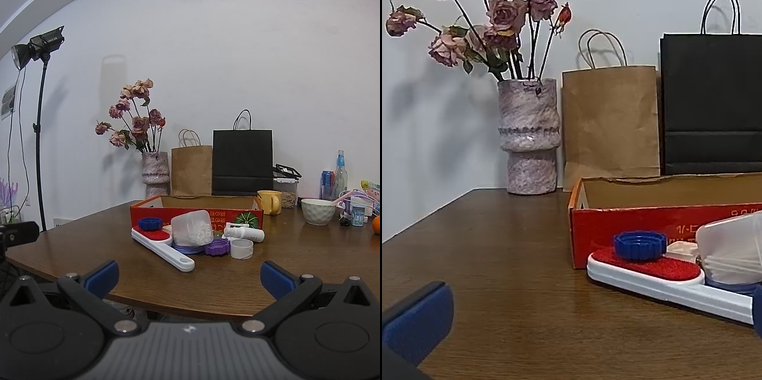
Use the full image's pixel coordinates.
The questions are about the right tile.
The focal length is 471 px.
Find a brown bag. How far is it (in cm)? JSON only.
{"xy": [610, 121], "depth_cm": 97.5}
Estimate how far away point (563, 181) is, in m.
1.031
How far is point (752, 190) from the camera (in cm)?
73.1
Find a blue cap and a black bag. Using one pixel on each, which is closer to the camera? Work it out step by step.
Blue cap: pixel (640, 245), depth: about 45.2 cm
Black bag: pixel (724, 102), depth: about 90.8 cm
Depths: 45.2 < 90.8
Closer to the camera: blue cap
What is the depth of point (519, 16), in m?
0.829
